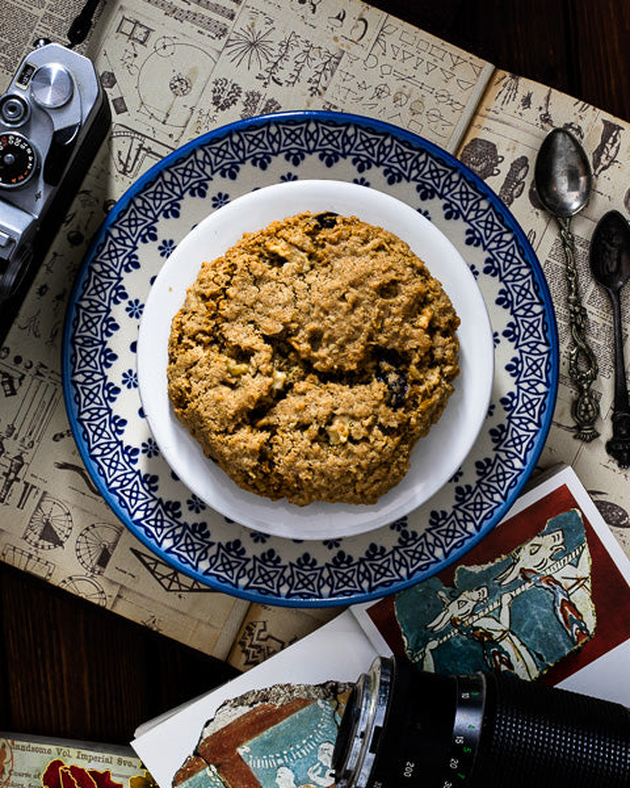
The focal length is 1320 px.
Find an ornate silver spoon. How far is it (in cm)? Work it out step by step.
Pixel: (563, 205)
Edges: (558, 129), (587, 441)
Size in the image = √((587 − 558)² + (441 − 129)²) = 313 px
Real size ≈ 13.6 cm
Depth = focal length × real size / size in the image = 1320 × 13.6 / 313 = 57.4 cm
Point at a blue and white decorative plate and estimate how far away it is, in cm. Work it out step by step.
Pixel: (118, 380)
Edges: (67, 395), (551, 321)
Size in the image = √((551 − 67)² + (395 − 321)²) = 490 px
Real size ≈ 20.4 cm
Depth = focal length × real size / size in the image = 1320 × 20.4 / 490 = 55.0 cm
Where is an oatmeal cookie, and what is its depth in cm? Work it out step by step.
Pixel: (313, 360)
Edges: (229, 473), (402, 242)
Size in the image = √((402 − 229)² + (473 − 242)²) = 289 px
Real size ≈ 11.0 cm
Depth = focal length × real size / size in the image = 1320 × 11.0 / 289 = 50.2 cm
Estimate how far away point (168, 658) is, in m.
0.60
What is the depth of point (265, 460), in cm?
50.0
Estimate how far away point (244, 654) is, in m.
0.58
